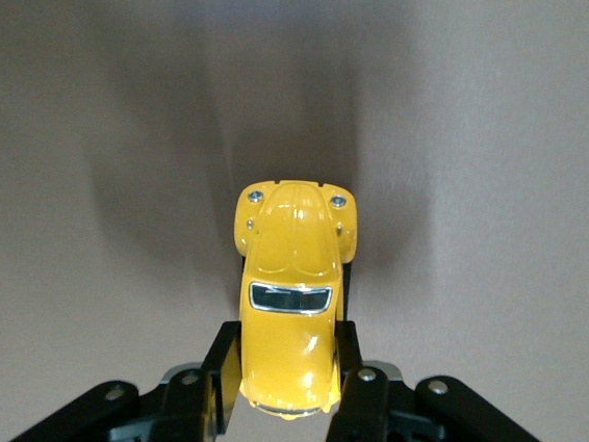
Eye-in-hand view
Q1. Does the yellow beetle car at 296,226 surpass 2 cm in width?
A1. yes

